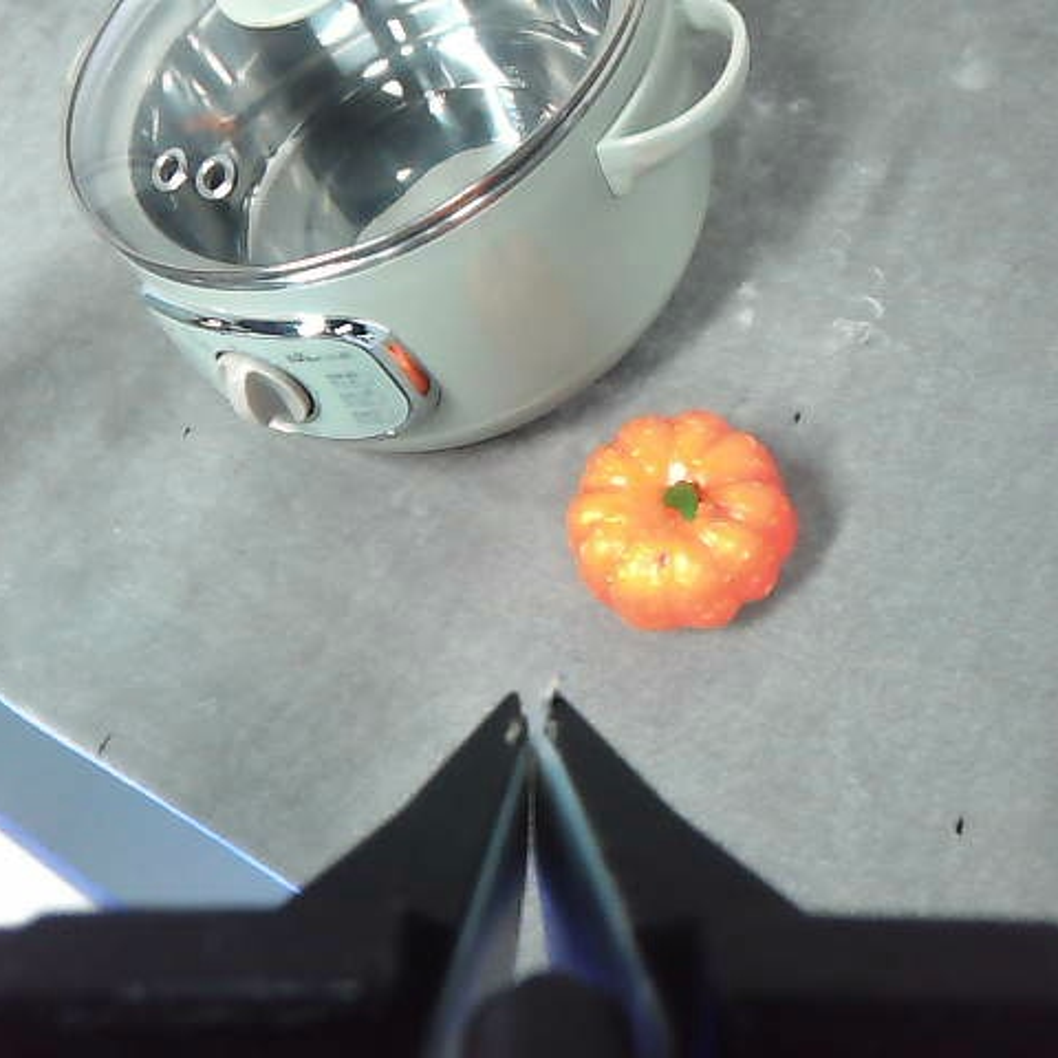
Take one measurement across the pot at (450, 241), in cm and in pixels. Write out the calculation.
Physical size: about 23.7 cm
Edge pixels: (95, 227), (702, 227)
Apparent size = 702 - 95 = 607 px
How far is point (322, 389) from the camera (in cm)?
37.3
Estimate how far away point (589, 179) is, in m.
0.339
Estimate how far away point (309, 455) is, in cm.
47.4
